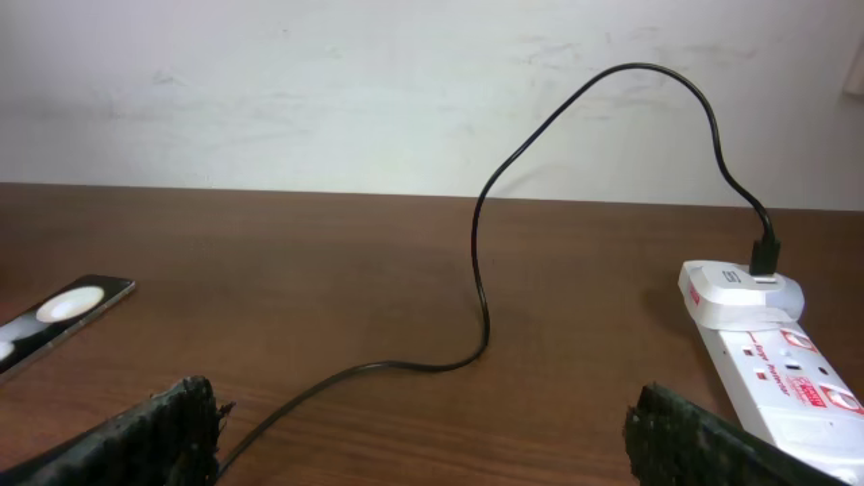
In the photo, the black plug at <766, 249> is found to the right of the gripper.
The estimated depth of the black plug at <766, 249> from the camera is 31 cm.
